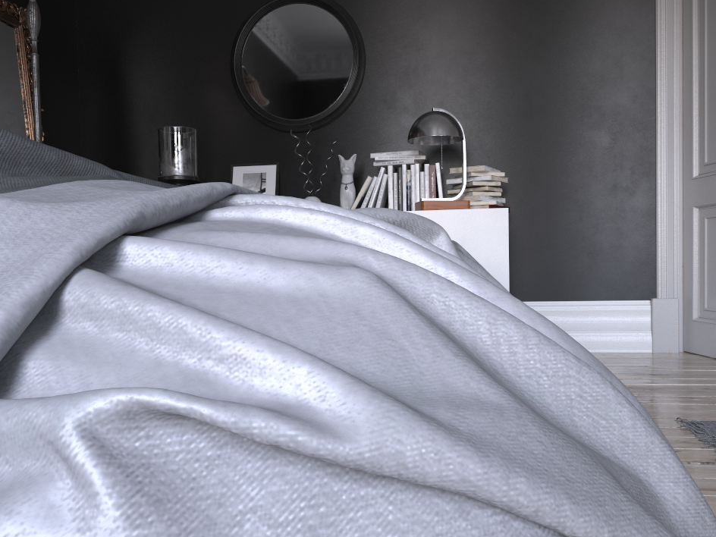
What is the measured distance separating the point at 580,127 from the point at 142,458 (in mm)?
4241

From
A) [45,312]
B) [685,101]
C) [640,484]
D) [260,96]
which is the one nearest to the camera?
[45,312]

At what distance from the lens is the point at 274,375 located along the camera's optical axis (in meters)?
0.50

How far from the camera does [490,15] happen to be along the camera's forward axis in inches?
171

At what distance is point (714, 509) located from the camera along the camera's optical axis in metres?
1.58

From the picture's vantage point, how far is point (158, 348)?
540 millimetres

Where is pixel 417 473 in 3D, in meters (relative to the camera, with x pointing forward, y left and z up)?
(0.47, -0.04, -0.14)

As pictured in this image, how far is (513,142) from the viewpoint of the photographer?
4330mm

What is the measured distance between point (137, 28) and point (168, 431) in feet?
15.9

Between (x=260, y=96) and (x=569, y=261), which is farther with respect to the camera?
(x=260, y=96)

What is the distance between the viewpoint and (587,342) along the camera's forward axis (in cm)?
423

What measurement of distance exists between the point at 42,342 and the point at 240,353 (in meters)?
0.18

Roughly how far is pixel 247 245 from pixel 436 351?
0.24 metres

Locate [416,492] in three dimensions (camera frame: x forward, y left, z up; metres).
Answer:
(0.49, -0.04, -0.17)

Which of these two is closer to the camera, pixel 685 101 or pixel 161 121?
pixel 685 101

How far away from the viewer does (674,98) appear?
416 centimetres

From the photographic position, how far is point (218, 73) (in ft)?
15.3

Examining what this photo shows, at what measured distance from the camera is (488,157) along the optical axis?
4354 millimetres

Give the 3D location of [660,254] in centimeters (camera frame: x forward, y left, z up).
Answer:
(417, -188, 9)

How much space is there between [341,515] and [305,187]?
151 inches

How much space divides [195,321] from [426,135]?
332 cm

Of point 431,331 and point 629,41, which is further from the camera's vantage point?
point 629,41

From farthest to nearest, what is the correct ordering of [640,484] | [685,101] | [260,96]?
[260,96]
[685,101]
[640,484]
